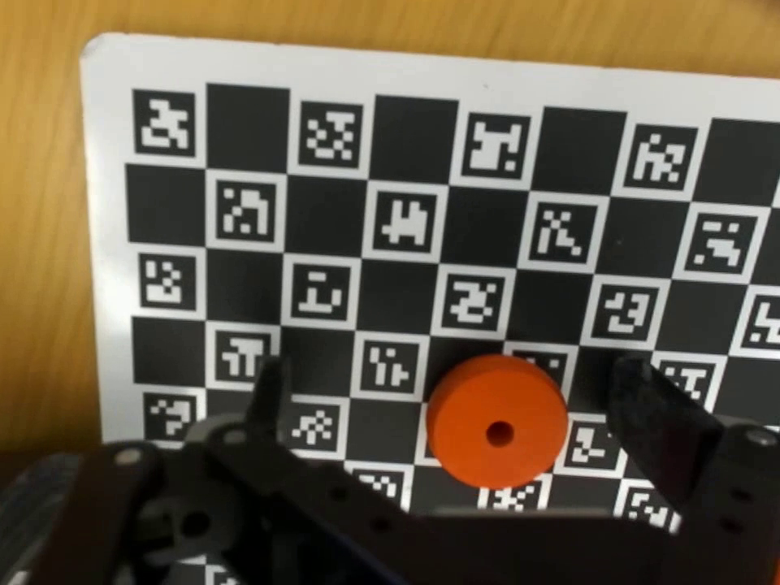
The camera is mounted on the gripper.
Is the orange disc at [498, 417]'s width bigger than 0.018 m? Yes or no?
Answer:
Yes
Say the depth of the checkered board at [379, 214].
Answer:
The camera is separated from the checkered board at [379, 214] by 0.149 m.
